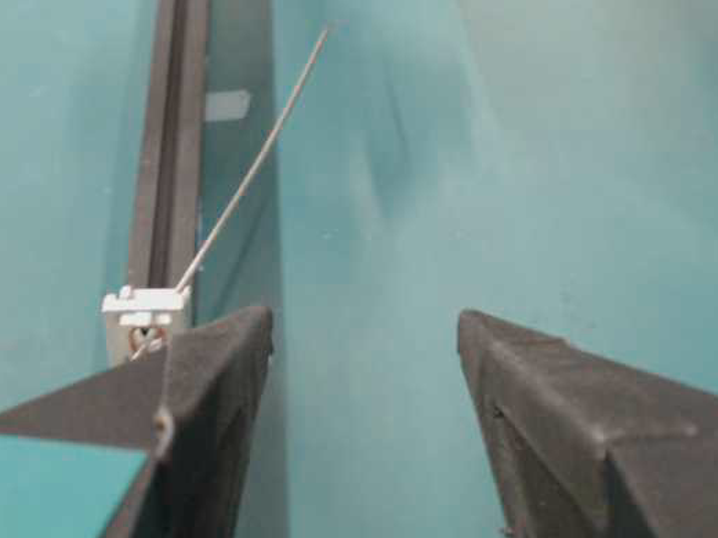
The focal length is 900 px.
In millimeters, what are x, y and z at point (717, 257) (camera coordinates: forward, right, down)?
(340, 135, -4)

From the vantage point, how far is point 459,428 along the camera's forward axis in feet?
0.905

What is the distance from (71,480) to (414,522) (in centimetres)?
19.0

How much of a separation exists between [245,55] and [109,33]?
0.060 metres

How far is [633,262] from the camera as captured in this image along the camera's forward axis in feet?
1.092

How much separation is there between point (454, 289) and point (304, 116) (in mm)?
105

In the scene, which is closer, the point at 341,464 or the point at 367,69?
the point at 341,464

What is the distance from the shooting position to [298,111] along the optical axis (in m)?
0.373

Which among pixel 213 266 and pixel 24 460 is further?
pixel 213 266

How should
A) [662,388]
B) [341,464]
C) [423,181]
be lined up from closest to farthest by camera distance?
[662,388] < [341,464] < [423,181]

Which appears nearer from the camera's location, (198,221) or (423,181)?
(198,221)

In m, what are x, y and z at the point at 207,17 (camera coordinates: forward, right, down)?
(0.348, -0.058, -0.097)

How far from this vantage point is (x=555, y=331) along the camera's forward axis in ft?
1.004

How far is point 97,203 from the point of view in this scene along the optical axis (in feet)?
1.063

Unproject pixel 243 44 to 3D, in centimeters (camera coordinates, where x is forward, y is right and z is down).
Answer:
(40.0, -5.1, -9.9)

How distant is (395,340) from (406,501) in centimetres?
5.9

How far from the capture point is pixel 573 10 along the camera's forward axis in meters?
0.448

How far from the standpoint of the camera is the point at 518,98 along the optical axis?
394 millimetres

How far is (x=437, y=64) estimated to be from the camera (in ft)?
1.331

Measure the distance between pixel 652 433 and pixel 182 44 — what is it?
0.944 ft

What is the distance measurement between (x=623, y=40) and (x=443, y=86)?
102 mm

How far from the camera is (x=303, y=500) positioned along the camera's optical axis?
0.254 m

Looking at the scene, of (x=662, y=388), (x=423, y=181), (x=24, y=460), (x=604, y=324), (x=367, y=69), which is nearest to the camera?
(x=24, y=460)
